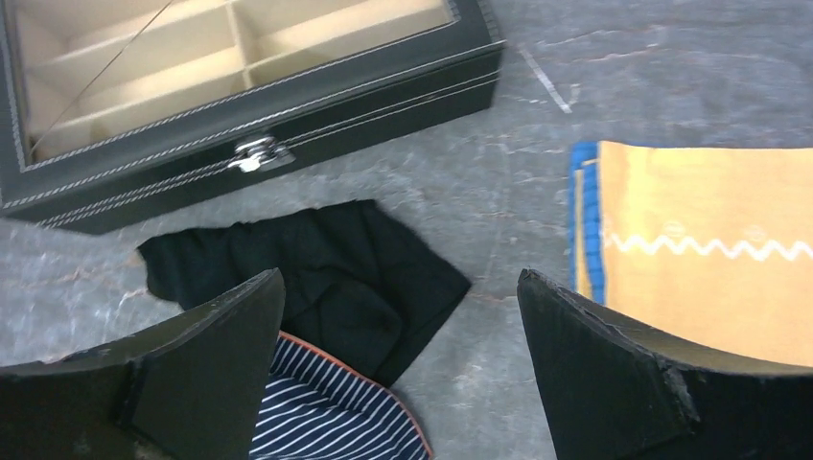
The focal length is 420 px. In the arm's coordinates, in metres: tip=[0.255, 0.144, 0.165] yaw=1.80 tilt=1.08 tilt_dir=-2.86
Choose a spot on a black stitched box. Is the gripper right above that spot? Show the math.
Black stitched box: at (181, 98)
Going straight down, the gripper lands at: (420, 294)
Gap right in the picture ≈ -0.168 m
Gap up in the picture ≈ 0.137 m
Picture right, in the arm's axes = (cos(yaw), sin(yaw)) = (cos(1.80), sin(1.80)) = (-0.227, 0.974)
Picture up, in the arm's axes = (-sin(yaw), cos(yaw)) = (-0.974, -0.227)
Move = gap right × picture right + gap up × picture up = -0.168 × (-0.227, 0.974) + 0.137 × (-0.974, -0.227) = (-0.095, -0.195) m
Target = tip + move = (0.255, 0.144) + (-0.095, -0.195) = (0.160, -0.051) m
Length of the move = √((-0.095)² + (-0.195)²) = 0.217 m
Lined up (within 0.02 m)? 0.217 ≥ 0.02, so no
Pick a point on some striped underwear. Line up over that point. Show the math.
Striped underwear: at (334, 417)
Going straight down, the gripper lands at: (420, 294)
Gap right in the picture ≈ -0.051 m
Gap up in the picture ≈ -0.075 m
Picture right, in the arm's axes = (cos(yaw), sin(yaw)) = (cos(1.80), sin(1.80)) = (-0.227, 0.974)
Picture up, in the arm's axes = (-sin(yaw), cos(yaw)) = (-0.974, -0.227)
Move = gap right × picture right + gap up × picture up = -0.051 × (-0.227, 0.974) + (-0.075) × (-0.974, -0.227) = (0.085, -0.033) m
Target = tip + move = (0.255, 0.144) + (0.085, -0.033) = (0.340, 0.111) m
Length of the move = √(0.085² + (-0.033)²) = 0.091 m
Lined up to begin with (within 0.02 m)? 0.091 ≥ 0.02, so no
